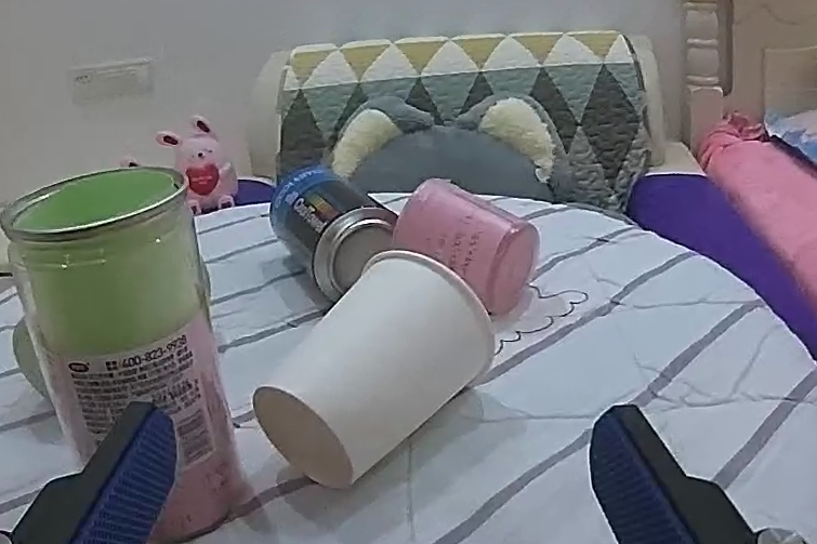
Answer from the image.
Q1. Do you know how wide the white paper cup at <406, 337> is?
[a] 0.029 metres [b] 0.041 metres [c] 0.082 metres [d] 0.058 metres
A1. d

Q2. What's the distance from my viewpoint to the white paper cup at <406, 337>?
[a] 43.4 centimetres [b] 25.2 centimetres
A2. b

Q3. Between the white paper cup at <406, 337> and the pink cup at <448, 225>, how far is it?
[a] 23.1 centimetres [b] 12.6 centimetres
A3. b

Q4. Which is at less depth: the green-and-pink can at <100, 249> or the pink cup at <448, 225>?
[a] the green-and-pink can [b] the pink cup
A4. a

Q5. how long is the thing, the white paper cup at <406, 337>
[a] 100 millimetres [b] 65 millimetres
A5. a

